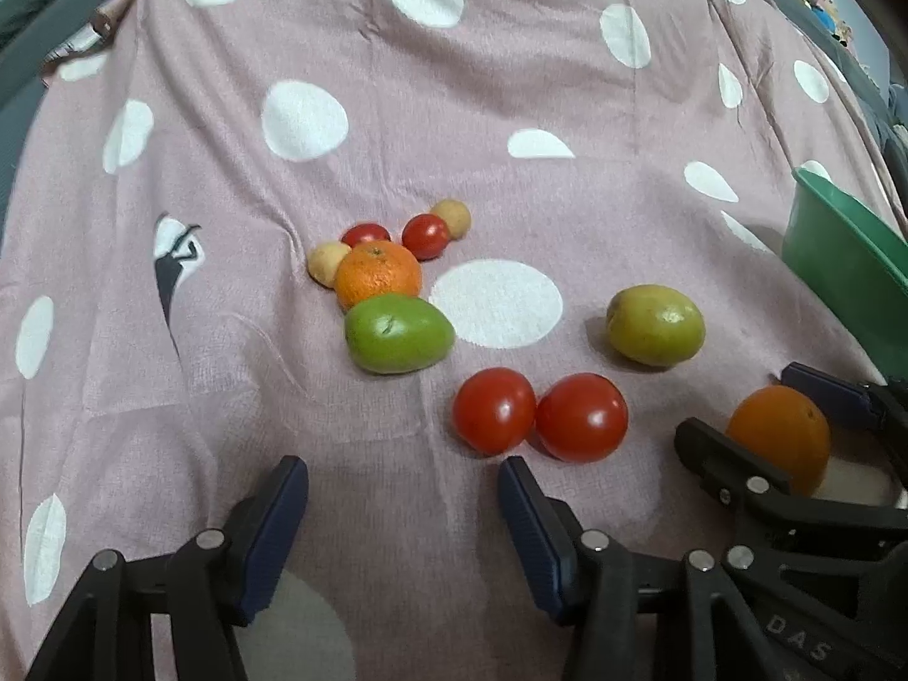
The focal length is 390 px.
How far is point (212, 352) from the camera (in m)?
0.126
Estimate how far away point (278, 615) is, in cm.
7.8
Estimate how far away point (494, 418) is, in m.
0.113
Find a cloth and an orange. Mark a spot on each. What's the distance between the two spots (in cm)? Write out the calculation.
Cloth: pixel (620, 118), depth ≈ 26.8 cm
Orange: pixel (377, 267), depth ≈ 16.3 cm
Gap in the image plane ≈ 29.1 cm
Depth gap = 26.8 − 16.3 = 10.5 cm
Straight-line distance = √(gap in the image plane² + depth gap²) = √(29.1² + 10.5²) = 30.9 cm
